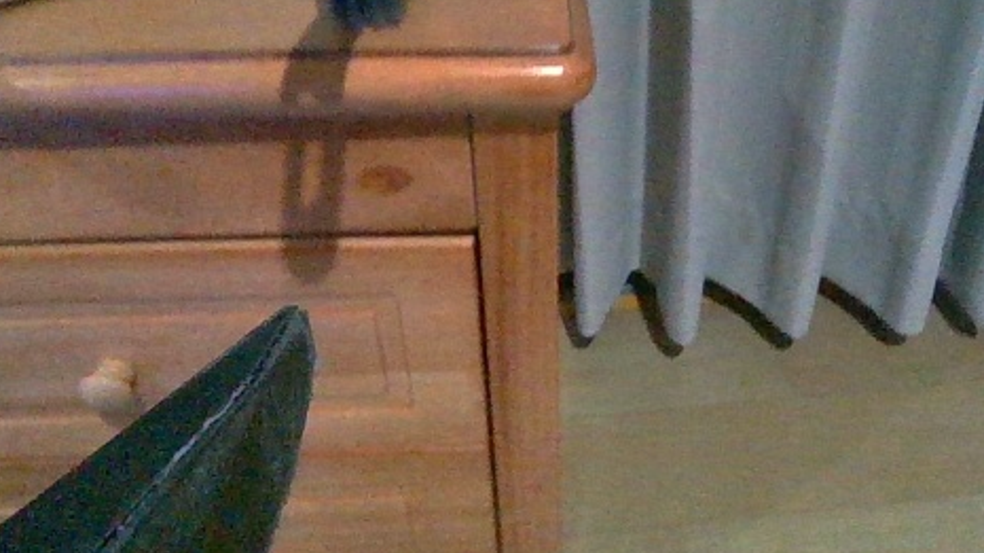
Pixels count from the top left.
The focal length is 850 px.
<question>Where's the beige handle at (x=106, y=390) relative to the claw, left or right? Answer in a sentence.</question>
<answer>Aligning the TCP with the beige handle at (x=106, y=390) requires a shift to the left.</answer>
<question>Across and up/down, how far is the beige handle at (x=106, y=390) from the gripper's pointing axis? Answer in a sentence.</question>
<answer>The in-plane displacement from the gripper axis to the beige handle at (x=106, y=390) amounts to 9.6 in to the left and 9.5 in down.</answer>
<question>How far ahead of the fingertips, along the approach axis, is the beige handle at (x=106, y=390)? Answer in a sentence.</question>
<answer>The gripper's remaining advance to be level with the beige handle at (x=106, y=390) is 8.8 in.</answer>
